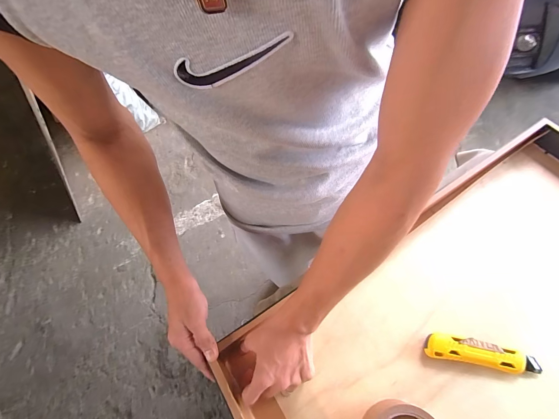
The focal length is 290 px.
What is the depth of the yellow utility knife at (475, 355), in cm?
40.2
